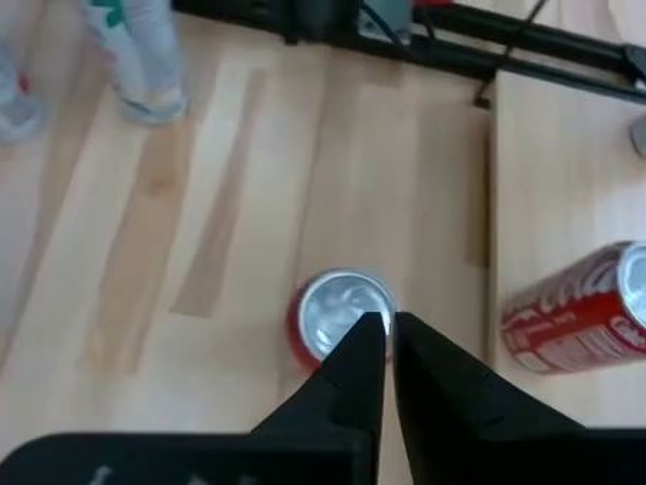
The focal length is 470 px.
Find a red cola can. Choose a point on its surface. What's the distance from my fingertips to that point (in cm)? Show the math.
Where the fingertips would meet: pixel (398, 337), depth: about 10.9 cm
Red cola can: pixel (622, 309), depth: about 23.1 cm
Forward = object depth - fingertip depth = 23.1 - 10.9 = 12.2 cm
Right of the fingertips: about 12.3 cm
Down from the fingertips: about 0.8 cm
Straight-line distance = sqrt(forward^2 + right^2 + down^2) = sqrt(12.2^2 + 12.3^2 + 0.8^2) = 17.3 cm
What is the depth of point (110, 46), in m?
0.310
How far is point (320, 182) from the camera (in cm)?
40.8
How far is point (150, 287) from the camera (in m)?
0.352
